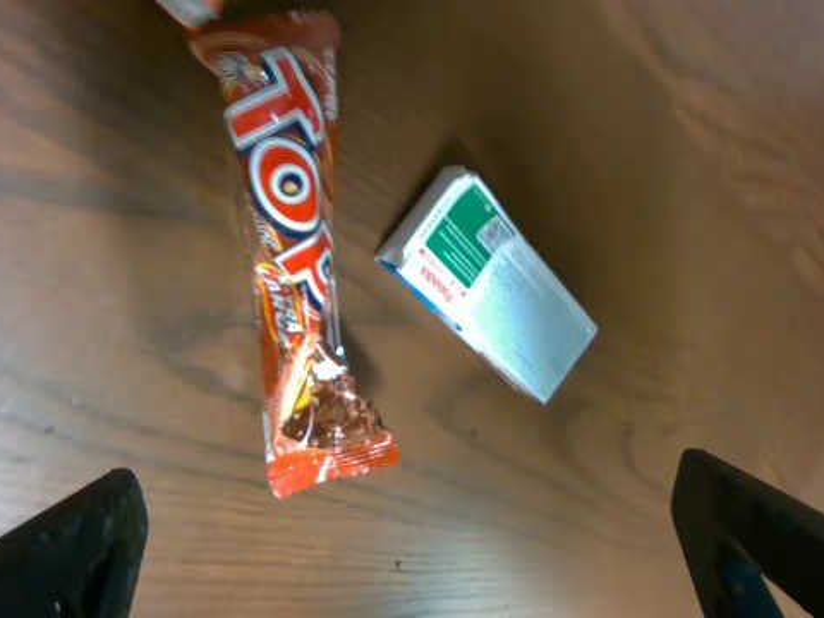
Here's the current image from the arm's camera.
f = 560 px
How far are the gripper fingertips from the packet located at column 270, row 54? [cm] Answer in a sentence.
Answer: Measured at the fingertips, my distance to the packet located at column 270, row 54 is 14.8 cm.
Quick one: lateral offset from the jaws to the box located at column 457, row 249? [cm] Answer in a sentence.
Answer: In the left-right direction, the box is displaced from the claw by 2.5 cm right.
